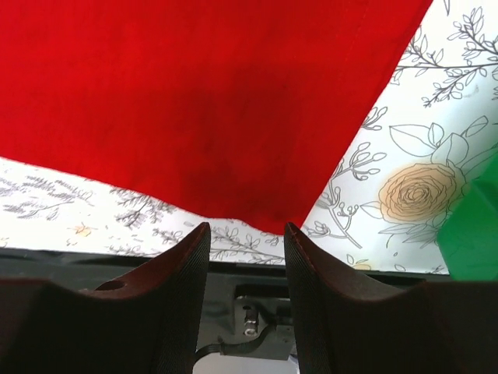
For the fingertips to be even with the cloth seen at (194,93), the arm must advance 30 millimeters.
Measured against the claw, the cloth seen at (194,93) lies left.
